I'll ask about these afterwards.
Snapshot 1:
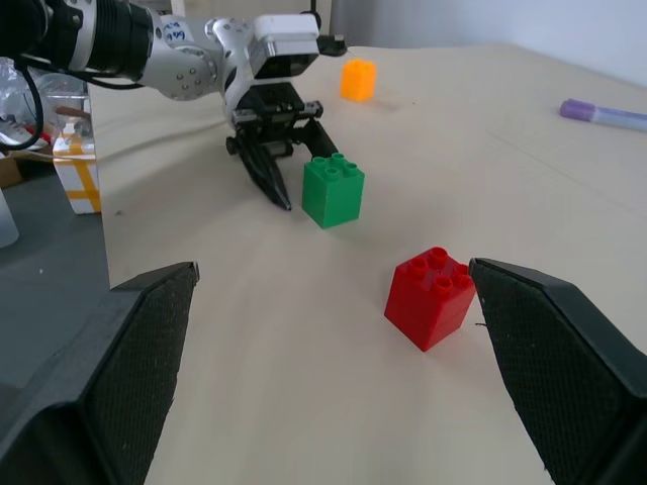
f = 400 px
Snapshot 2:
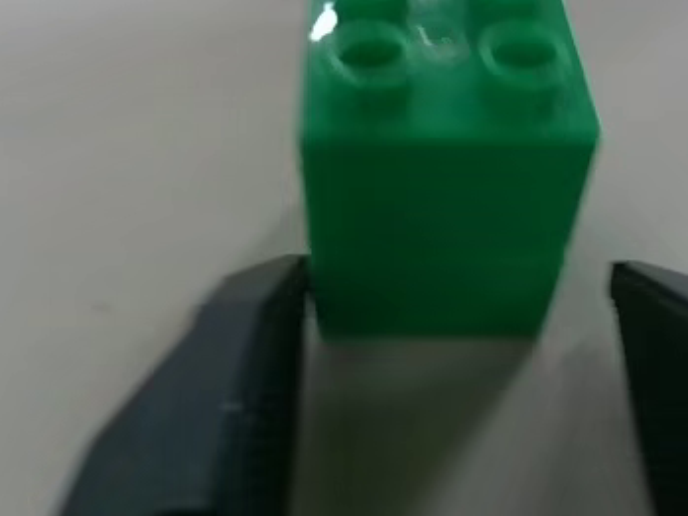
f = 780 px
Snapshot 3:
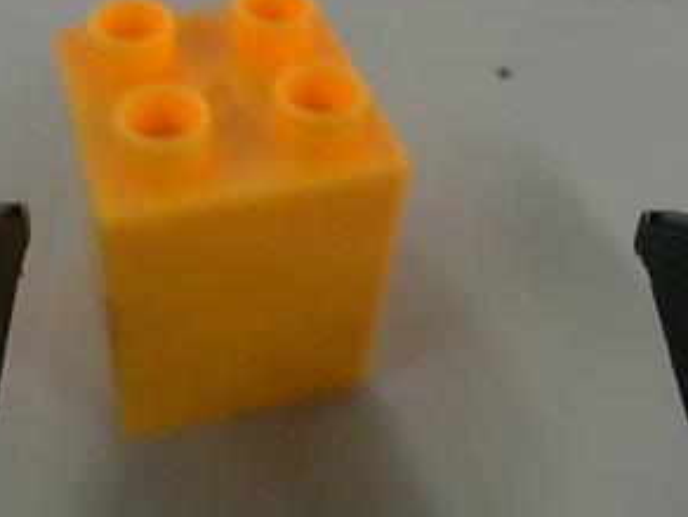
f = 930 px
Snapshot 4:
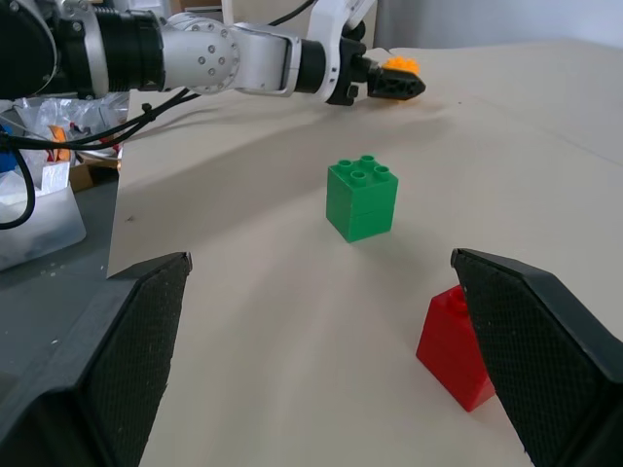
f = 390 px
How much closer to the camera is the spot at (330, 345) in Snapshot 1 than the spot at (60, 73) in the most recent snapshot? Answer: 0.047 meters.
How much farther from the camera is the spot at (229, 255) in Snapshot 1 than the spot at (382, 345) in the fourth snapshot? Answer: 0.082 meters.
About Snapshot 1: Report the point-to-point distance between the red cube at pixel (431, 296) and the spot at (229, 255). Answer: Approx. 0.134 meters.
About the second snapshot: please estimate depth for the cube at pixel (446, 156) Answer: Approx. 0.081 meters.
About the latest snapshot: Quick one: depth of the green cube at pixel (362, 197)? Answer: Approx. 0.227 meters.
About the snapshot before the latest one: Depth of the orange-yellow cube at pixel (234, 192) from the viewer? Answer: Approx. 0.096 meters.
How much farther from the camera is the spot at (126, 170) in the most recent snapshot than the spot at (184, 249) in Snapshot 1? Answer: 0.054 meters.
